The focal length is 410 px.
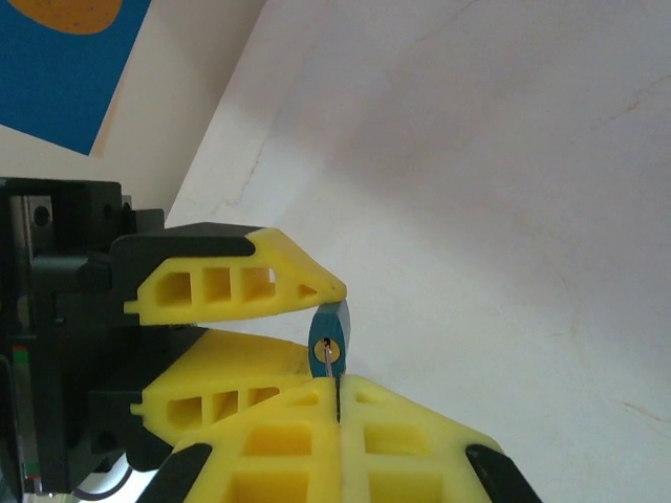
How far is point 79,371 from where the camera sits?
121 millimetres

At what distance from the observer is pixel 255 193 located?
1.572 ft

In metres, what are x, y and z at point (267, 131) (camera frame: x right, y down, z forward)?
(-0.079, -0.144, 0.494)

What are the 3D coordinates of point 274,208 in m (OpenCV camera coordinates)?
(-0.063, -0.046, 0.440)

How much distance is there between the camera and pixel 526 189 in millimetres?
243

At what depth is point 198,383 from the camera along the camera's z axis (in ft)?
0.41

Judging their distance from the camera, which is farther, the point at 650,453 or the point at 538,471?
the point at 538,471

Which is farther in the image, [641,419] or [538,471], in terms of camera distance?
[538,471]

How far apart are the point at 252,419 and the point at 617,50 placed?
27.0 cm

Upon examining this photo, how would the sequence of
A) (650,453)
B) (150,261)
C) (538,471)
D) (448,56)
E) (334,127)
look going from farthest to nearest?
1. (334,127)
2. (448,56)
3. (538,471)
4. (650,453)
5. (150,261)

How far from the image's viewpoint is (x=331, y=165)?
0.39m

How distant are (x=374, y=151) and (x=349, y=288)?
0.387 ft

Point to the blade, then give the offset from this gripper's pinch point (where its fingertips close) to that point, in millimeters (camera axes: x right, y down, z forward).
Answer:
(339, 399), offset (0, -5, -16)

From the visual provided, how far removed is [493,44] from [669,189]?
157mm

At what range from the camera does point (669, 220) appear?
0.19 m

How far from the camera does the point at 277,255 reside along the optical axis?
0.12m

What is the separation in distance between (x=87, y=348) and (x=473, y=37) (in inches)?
12.36

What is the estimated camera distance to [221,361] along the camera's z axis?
142 millimetres
